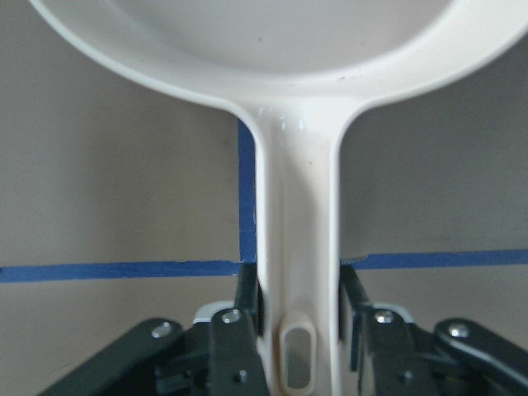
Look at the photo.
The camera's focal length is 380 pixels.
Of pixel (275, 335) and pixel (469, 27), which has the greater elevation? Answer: pixel (275, 335)
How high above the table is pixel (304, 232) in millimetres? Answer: 57
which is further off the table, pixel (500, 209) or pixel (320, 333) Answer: pixel (320, 333)
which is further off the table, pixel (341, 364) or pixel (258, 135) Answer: pixel (341, 364)
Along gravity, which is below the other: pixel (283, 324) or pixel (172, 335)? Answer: pixel (283, 324)
